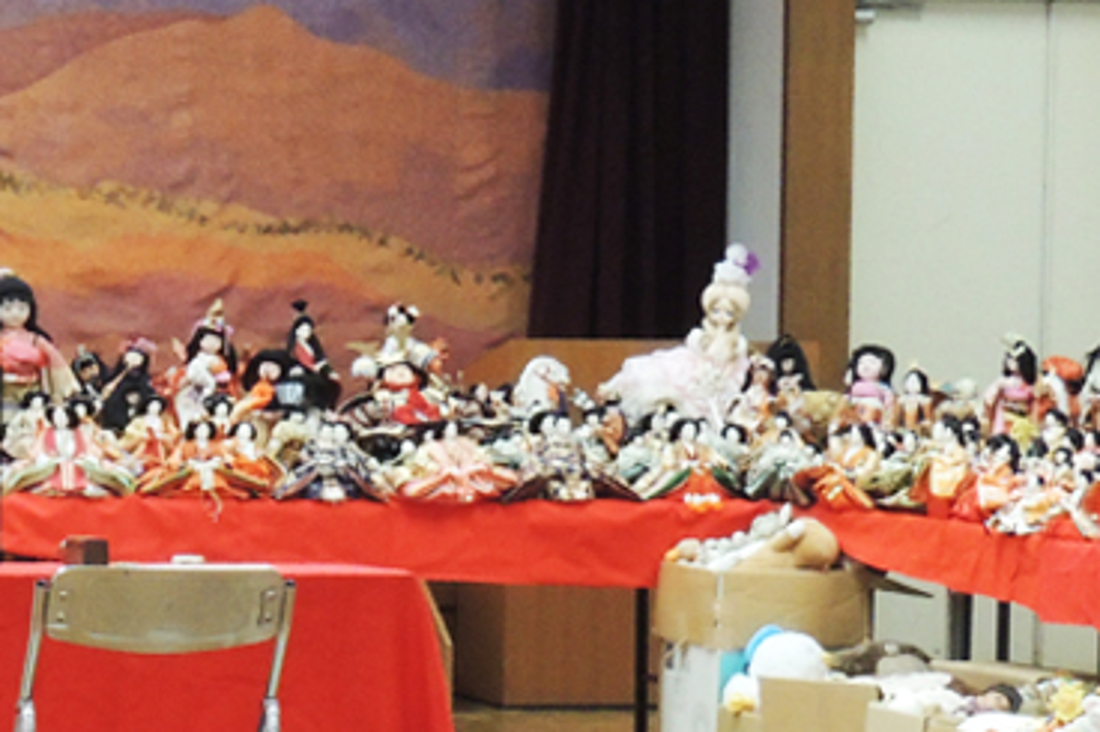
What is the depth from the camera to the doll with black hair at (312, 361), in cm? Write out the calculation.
Opposite edges: (292, 301), (335, 408)
Actual size parallel to the image plane: about 29.7 cm
Size in pixels = sqrt((335 - 292)^2 + (408 - 301)^2) = 115 px
Focal length: about 4380 px
Depth = focal length * actual size / size in pixels = 4380 * 29.7 / 115 = 1131.2 cm
